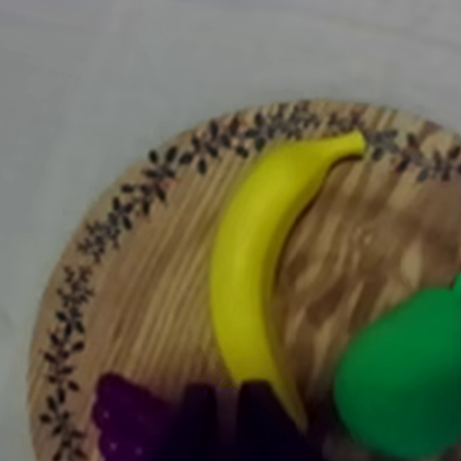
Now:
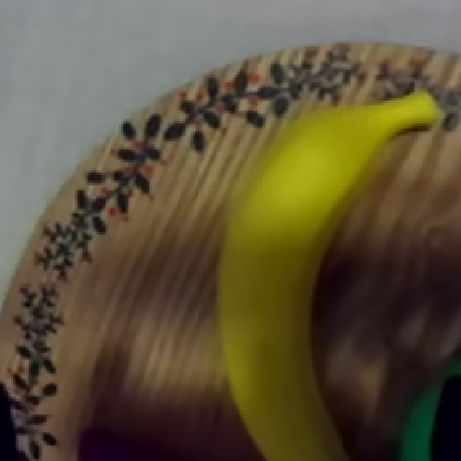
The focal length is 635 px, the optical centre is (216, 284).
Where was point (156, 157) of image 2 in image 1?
[171, 176]
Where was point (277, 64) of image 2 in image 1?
[259, 114]
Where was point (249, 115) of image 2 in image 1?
[238, 149]
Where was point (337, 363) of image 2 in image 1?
[293, 328]
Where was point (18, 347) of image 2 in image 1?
[58, 312]
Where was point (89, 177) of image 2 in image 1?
[122, 188]
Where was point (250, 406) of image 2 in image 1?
[228, 343]
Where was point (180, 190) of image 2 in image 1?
[187, 200]
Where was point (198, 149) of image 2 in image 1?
[202, 171]
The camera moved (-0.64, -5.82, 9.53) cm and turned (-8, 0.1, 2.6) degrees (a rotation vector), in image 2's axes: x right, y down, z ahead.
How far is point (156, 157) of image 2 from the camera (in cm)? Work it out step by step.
Match in image 1: (171, 176)
Lens distortion: small
With the camera's turn undone = (171, 176) rotated by (8, -0.1, -2.6) degrees = (161, 84)
Disparity in y = 84 - 157 = -73 px
Pixels from centre = 84 - 284 = -200 px
Depth = (focal length * move down - pixels from centre * move ahead) / disparity = (635 * (-5.82) - (-200) * 9.53) / (-73) = (-3695.7 - (-1906)) / (-73) = -1789.7 / (-73) = 24.5 cm
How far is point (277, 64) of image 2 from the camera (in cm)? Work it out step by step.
Match in image 1: (259, 114)
Lens distortion: too large to triangulate
Depth by eye: about 24.0 cm
